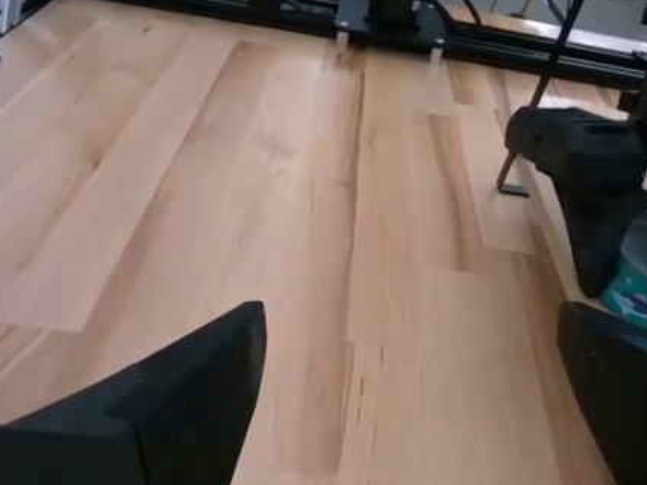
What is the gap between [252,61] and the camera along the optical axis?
495 mm

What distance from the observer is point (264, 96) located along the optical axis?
1.481ft

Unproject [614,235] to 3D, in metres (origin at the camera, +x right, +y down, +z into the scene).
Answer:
(0.147, -0.003, 0.234)

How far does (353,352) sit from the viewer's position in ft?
0.897

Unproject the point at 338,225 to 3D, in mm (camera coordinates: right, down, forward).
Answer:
(12, -12, 343)

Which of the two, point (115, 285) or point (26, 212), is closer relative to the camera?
point (115, 285)

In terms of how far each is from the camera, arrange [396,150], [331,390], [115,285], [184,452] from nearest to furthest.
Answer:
[184,452]
[331,390]
[115,285]
[396,150]

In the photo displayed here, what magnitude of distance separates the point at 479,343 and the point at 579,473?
0.083 m

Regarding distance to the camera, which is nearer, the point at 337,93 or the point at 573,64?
the point at 337,93

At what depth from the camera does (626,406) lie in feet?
0.257

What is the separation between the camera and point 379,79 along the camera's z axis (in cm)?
50.0

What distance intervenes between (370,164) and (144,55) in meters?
0.249

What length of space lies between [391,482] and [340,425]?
3.6cm

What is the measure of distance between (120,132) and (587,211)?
0.334 m

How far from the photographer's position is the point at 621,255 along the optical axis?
23.9cm

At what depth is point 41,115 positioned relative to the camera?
1.297 feet

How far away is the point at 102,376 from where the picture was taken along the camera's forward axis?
0.825 ft
